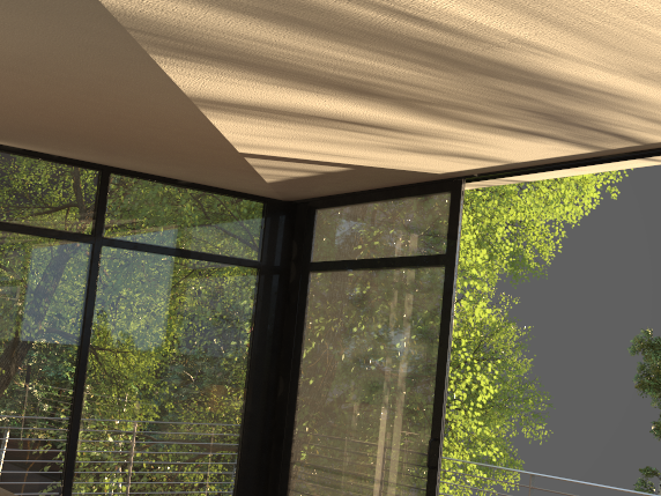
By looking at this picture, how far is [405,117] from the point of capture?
359 cm

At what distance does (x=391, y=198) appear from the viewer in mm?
6399

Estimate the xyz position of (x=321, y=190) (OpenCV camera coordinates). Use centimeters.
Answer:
(-5, -37, 657)

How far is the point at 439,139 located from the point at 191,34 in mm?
1992

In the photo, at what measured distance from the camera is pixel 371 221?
655 cm

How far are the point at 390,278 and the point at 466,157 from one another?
5.14ft

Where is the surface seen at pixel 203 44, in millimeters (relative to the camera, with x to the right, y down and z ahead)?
(-288, -472, 2448)

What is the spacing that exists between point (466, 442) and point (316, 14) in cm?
1723

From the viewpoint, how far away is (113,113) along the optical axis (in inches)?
153

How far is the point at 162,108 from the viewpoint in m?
3.50

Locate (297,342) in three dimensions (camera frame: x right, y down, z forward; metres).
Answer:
(-0.22, 0.65, 7.09)

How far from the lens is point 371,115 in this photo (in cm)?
353

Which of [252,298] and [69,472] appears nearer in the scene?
[69,472]

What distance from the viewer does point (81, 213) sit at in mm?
6617

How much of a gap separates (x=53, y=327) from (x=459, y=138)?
3328 mm

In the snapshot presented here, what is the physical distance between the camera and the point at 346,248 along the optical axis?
22.2ft

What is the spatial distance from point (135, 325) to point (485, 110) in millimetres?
3871

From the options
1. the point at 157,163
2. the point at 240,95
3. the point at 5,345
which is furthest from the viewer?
the point at 5,345

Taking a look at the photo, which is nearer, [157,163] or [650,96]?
[650,96]

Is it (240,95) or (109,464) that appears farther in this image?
(109,464)

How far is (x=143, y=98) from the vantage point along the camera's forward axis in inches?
132

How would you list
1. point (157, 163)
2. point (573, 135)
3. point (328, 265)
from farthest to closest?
point (328, 265) > point (157, 163) > point (573, 135)

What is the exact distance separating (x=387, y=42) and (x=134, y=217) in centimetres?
459
